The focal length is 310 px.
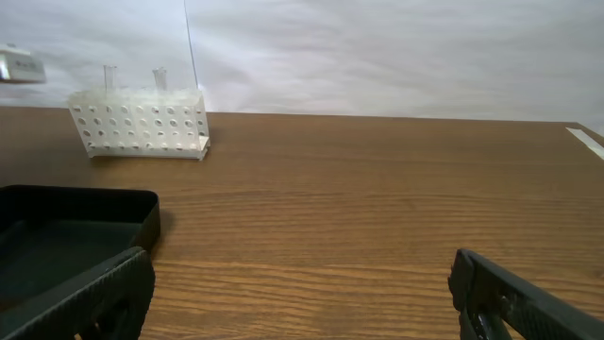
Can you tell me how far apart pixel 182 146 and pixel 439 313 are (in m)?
0.388

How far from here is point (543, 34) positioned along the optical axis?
1.745ft

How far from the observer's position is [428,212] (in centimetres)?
38.0

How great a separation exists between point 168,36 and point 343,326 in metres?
0.548

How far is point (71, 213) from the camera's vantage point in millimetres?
337

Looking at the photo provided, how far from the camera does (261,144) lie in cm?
51.3

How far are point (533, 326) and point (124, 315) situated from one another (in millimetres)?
98

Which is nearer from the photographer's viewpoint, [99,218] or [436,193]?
[99,218]

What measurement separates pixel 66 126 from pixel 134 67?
16.0 centimetres

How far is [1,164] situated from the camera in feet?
1.449

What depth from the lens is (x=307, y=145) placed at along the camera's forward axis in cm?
51.3

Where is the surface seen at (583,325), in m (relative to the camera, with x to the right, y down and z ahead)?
(0.051, 0.028, 0.056)

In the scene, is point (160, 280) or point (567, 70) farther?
point (567, 70)

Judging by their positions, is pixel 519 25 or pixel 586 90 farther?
pixel 586 90

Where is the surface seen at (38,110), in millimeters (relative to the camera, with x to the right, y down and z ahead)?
(-522, -125, 603)

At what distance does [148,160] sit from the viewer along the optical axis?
1.523ft

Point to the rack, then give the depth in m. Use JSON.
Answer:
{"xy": [142, 125], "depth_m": 0.439}

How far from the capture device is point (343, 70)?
22.69 inches
